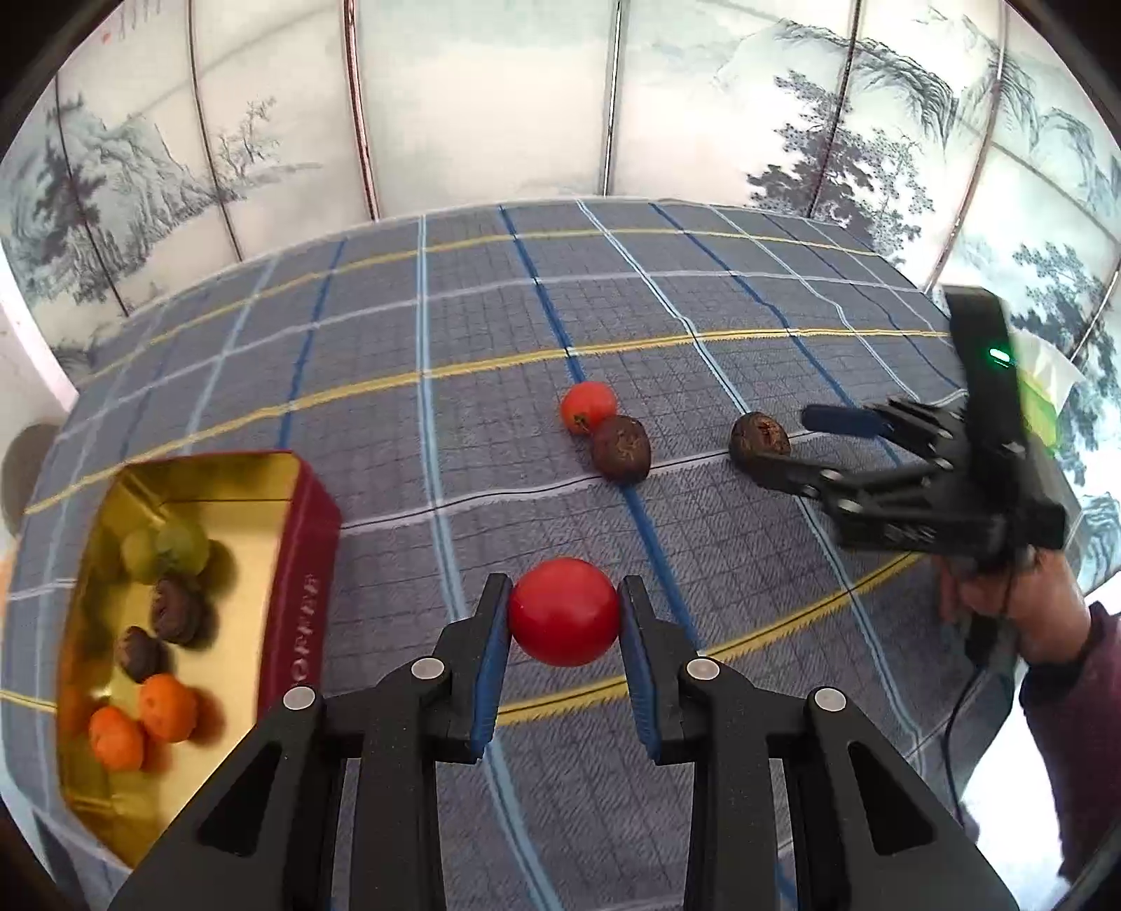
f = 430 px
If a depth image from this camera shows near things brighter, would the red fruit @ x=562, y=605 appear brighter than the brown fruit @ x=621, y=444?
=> yes
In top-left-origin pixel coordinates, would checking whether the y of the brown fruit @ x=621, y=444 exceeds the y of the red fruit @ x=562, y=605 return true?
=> no
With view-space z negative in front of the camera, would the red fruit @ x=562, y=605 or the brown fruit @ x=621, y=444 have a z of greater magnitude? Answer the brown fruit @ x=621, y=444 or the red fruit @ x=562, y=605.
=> the brown fruit
